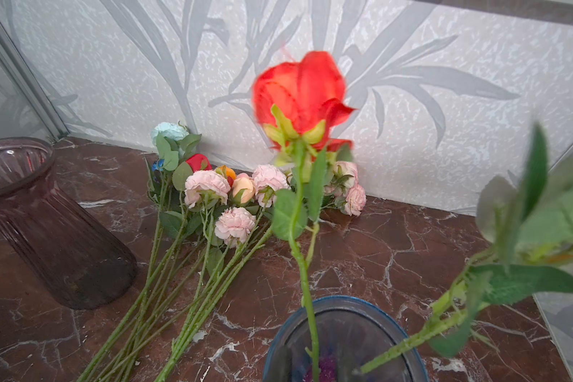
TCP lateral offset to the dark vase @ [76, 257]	left 29.7 centimeters
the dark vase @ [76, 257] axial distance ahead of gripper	19.8 centimeters
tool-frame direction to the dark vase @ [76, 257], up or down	down
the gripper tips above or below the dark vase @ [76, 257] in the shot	below
